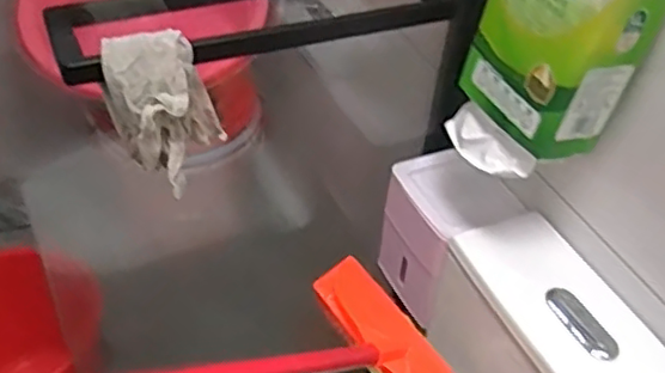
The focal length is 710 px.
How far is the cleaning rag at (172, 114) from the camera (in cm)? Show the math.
Opposite edges: (115, 37), (181, 198)
True size ≈ 18.5 cm
Size in the image = √((181 − 115)² + (198 − 37)²) = 174 px
Depth = focal length × true size / size in the image = 710 × 18.5 / 174 = 75.5 cm
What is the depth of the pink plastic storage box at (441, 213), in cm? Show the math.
Opposite edges: (501, 180), (398, 297)
True size ≈ 23.9 cm
Size in the image = √((501 − 398)² + (297 − 180)²) = 156 px
Depth = focal length × true size / size in the image = 710 × 23.9 / 156 = 108.8 cm
